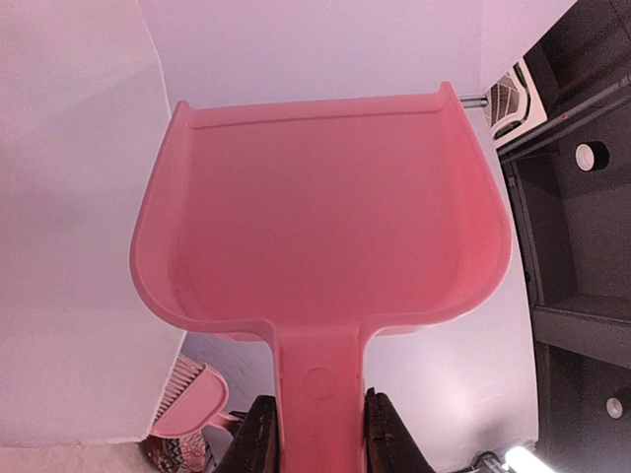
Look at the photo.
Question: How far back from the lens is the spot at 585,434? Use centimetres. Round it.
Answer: 236 cm

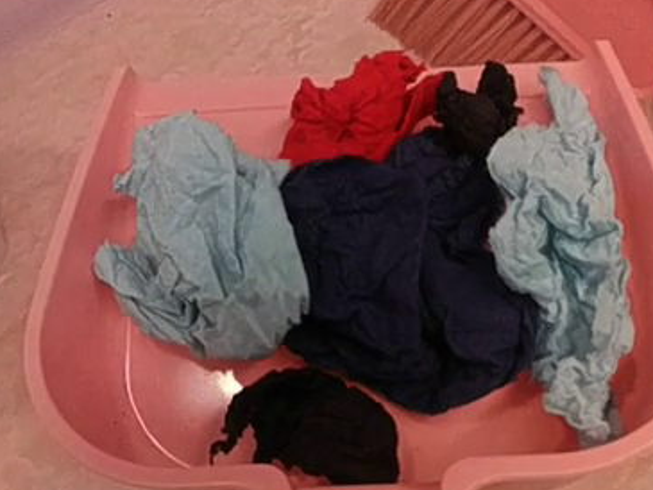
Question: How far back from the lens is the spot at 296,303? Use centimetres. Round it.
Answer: 13 cm

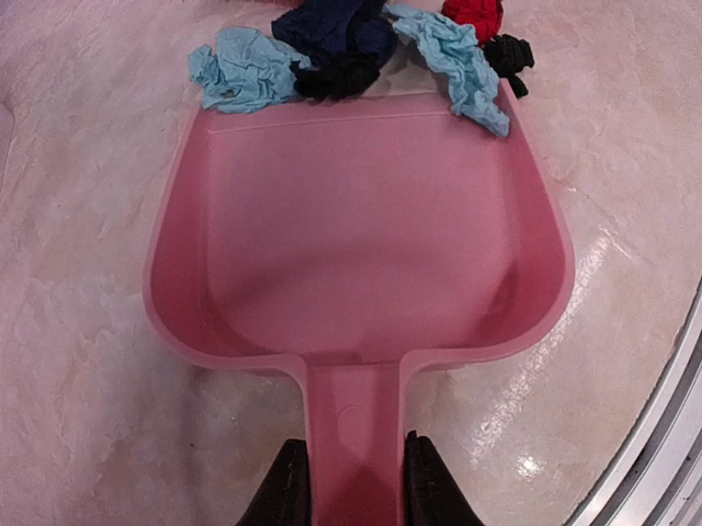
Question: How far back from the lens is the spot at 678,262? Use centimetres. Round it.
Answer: 13 cm

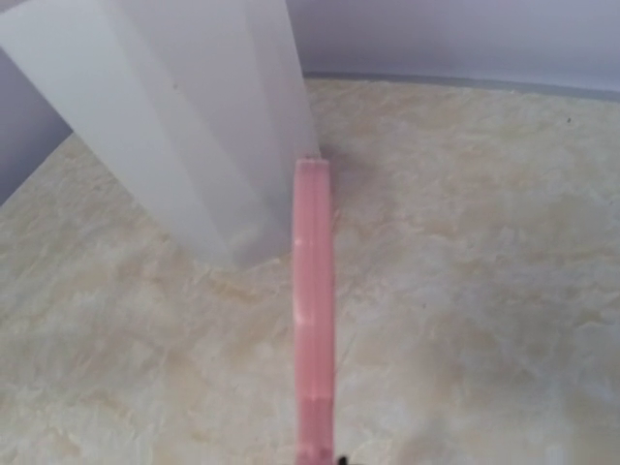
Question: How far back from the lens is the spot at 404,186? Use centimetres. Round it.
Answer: 46 cm

